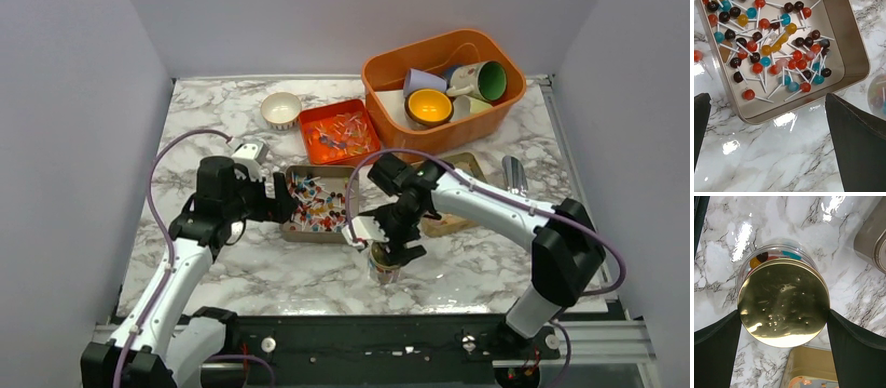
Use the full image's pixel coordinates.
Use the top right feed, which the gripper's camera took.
**Question:** Is the gripper to the left of the square gold tin at 850,43 in the image? Answer yes or no.
**Answer:** yes

**Question:** What's the along-axis gap between the gripper tips and the candies at 767,47? Answer in centimeters.
**Answer:** 12.7

